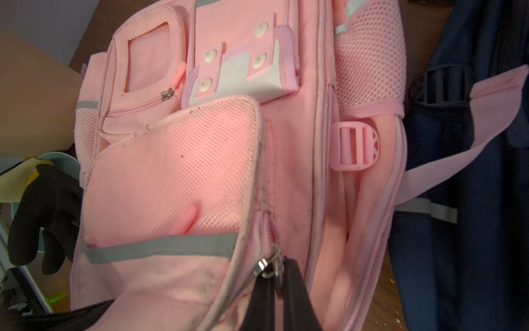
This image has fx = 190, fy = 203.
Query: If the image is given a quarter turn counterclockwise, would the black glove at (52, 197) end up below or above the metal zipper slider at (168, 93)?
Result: below
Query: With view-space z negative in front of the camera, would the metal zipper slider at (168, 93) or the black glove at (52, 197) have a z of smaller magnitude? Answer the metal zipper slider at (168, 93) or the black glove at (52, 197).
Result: the metal zipper slider
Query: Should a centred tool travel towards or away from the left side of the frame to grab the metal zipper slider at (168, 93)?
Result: towards
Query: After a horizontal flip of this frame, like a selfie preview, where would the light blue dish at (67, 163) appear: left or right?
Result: right
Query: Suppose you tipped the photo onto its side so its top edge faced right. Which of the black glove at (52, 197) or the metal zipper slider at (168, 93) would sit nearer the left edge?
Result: the black glove
